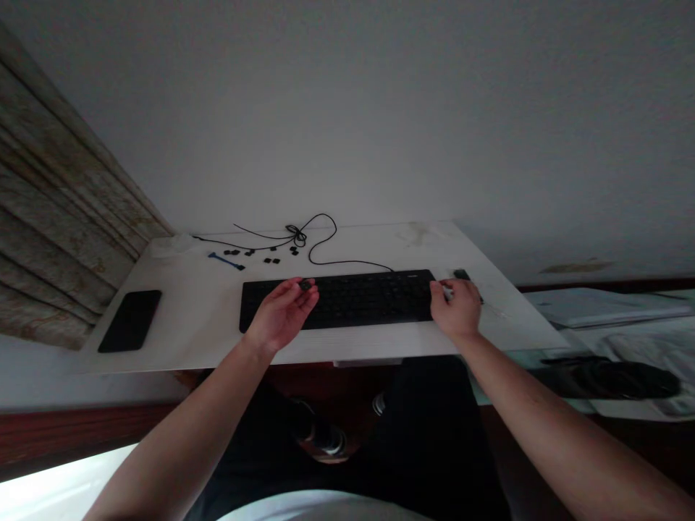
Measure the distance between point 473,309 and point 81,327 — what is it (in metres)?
0.716

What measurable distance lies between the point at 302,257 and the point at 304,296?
22.2cm

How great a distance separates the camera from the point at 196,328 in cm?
38.5

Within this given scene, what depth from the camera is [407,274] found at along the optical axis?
1.764 ft

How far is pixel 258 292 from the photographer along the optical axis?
452mm

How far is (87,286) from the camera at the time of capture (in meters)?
0.343

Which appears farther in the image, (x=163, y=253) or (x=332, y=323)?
(x=163, y=253)

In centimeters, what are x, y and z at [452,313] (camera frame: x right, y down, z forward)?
(17.0, 12.0, 43.3)

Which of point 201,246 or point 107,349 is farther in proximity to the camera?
point 201,246

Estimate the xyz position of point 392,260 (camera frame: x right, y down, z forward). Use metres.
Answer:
(0.101, 0.002, 0.583)

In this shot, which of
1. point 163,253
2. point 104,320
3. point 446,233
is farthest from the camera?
point 446,233

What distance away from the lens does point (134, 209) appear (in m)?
0.429

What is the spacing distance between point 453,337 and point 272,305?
31.0 cm

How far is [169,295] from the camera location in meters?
0.427

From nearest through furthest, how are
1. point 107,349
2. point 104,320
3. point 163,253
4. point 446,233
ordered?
point 107,349 < point 104,320 < point 163,253 < point 446,233

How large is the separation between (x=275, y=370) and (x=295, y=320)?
0.718 m

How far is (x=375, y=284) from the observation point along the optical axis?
0.504m

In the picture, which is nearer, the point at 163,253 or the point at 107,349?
the point at 107,349

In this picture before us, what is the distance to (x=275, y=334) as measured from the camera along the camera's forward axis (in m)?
0.302

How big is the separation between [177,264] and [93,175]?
0.280 m

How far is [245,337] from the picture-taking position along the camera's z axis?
288mm

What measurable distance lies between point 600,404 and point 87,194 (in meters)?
1.255

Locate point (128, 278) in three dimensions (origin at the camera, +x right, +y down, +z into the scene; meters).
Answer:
(-0.519, 0.057, 0.440)
